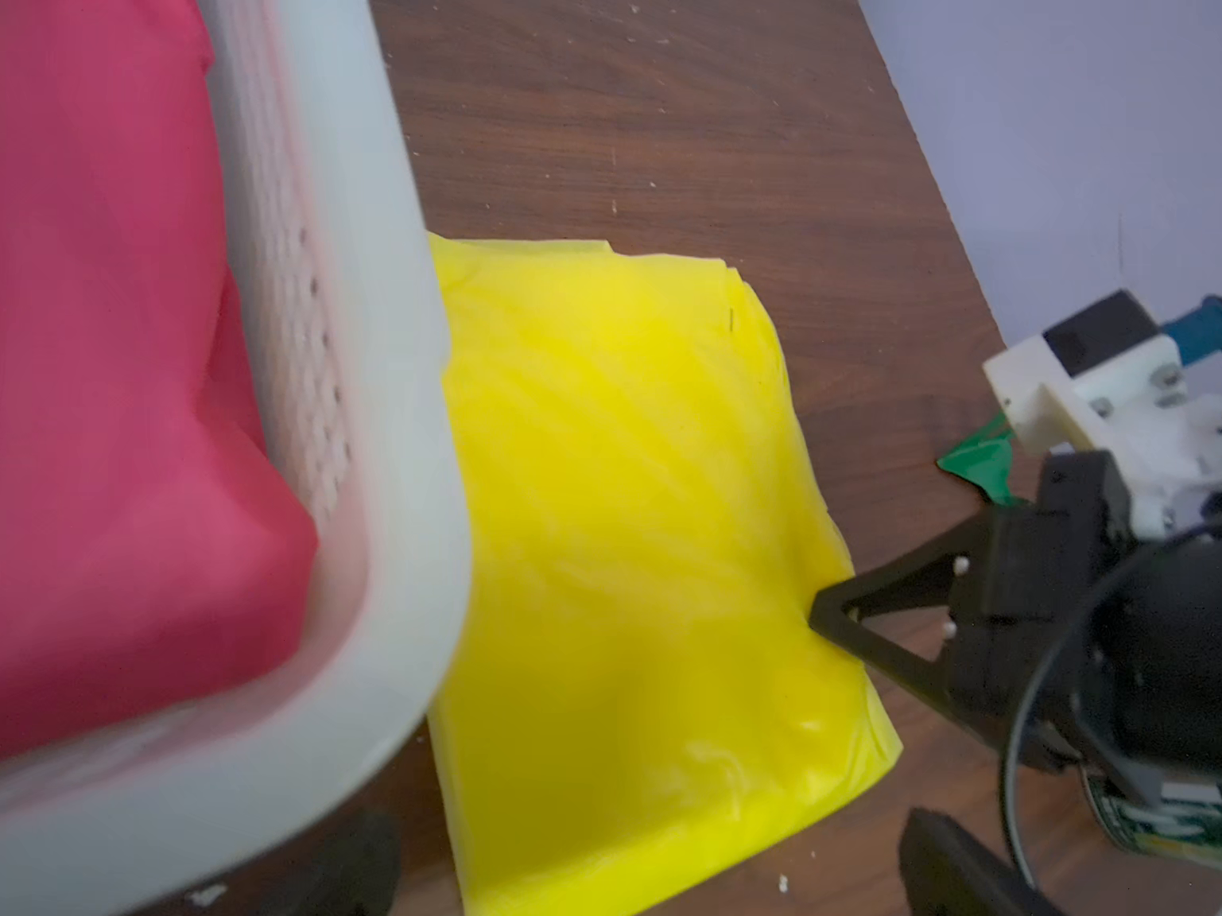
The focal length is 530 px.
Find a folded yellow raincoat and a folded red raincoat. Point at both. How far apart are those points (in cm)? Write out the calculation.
Folded yellow raincoat: pixel (622, 537), depth ~ 19.4 cm
Folded red raincoat: pixel (61, 373), depth ~ 9.1 cm
Difference in the image plane ~ 9.7 cm
Depth difference = 19.4 - 9.1 = 10.3 cm
Straight-line distance = sqrt(difference in the image plane**2 + depth difference**2) = sqrt(9.7**2 + 10.3**2) = 14.1 cm
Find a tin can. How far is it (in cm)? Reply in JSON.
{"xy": [1201, 827], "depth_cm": 22.3}
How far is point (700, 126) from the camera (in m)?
0.302
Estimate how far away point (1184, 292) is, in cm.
30.4
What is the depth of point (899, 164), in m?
0.382
